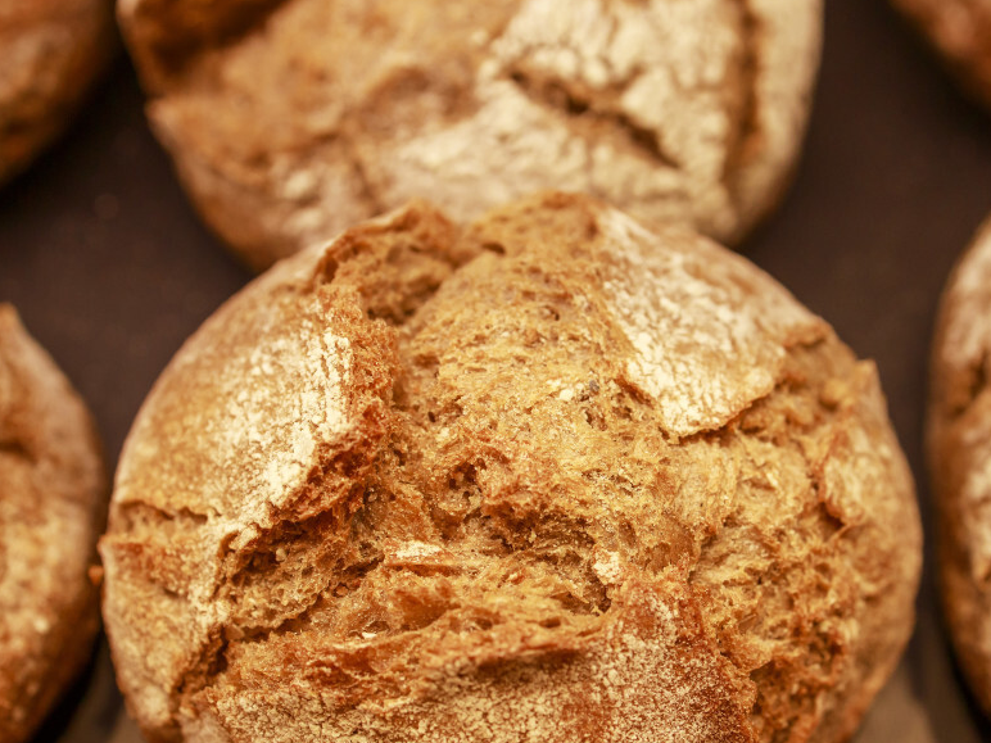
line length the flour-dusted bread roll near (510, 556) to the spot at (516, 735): 1 inch
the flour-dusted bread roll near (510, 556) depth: 7 inches
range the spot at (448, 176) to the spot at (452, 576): 3 inches
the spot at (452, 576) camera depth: 7 inches
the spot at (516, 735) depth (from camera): 7 inches
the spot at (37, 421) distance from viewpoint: 9 inches
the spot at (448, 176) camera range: 9 inches
